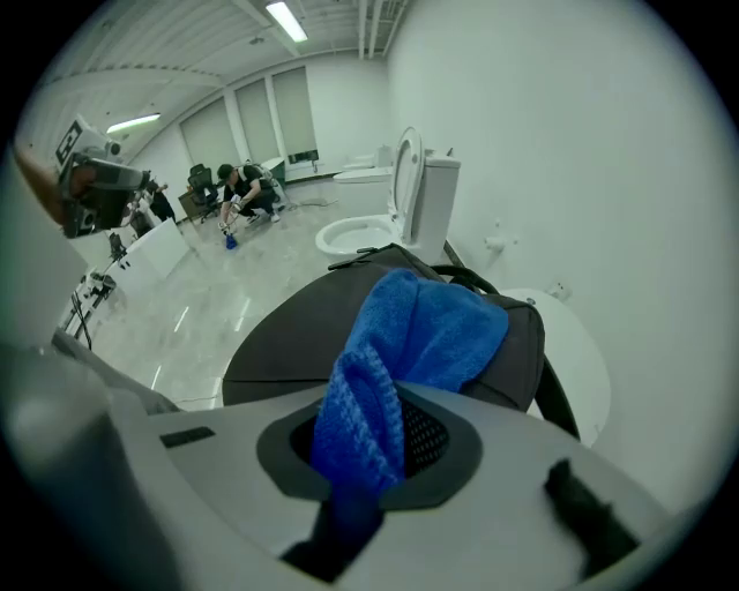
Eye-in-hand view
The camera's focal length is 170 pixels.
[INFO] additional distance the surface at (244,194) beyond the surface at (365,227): 0.63 metres
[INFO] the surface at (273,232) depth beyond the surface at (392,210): 0.89 metres
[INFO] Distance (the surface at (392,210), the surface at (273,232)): 1.54 metres
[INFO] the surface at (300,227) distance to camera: 1.72 metres
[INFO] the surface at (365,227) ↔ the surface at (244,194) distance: 1.80 metres
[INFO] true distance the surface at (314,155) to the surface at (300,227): 2.64 metres
